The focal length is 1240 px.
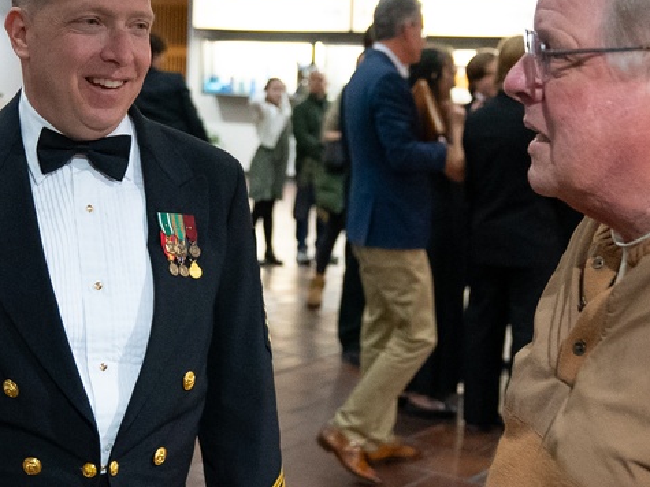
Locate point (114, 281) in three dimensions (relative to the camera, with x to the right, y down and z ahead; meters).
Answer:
(-0.29, 0.05, 1.73)

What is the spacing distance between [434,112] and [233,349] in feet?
11.2

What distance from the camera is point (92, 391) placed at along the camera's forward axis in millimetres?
1684

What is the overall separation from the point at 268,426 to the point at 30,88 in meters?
0.62

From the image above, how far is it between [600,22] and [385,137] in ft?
12.2

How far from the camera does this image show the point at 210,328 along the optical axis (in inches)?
71.9

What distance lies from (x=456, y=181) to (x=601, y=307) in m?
4.51

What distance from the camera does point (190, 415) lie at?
1800 millimetres

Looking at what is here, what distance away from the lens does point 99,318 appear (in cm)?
170

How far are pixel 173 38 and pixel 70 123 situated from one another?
17.5 meters

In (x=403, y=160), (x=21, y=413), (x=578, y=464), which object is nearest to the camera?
(x=578, y=464)

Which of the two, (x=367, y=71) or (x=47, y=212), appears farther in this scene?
(x=367, y=71)

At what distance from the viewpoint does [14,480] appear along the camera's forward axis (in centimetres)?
164

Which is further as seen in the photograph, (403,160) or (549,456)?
(403,160)

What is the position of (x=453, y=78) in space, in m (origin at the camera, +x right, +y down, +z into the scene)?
(0.57, -0.73, 5.45)

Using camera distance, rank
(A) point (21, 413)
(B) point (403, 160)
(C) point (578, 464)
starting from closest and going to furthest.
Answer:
(C) point (578, 464)
(A) point (21, 413)
(B) point (403, 160)

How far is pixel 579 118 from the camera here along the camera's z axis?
1237mm

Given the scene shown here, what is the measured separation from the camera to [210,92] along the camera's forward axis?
1786cm

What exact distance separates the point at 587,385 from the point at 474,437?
451 cm

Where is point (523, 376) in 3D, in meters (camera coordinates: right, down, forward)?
(0.22, 0.15, 1.35)

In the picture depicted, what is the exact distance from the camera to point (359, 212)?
4962mm

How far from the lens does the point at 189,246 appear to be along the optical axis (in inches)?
70.8

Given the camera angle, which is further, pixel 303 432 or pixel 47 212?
pixel 303 432
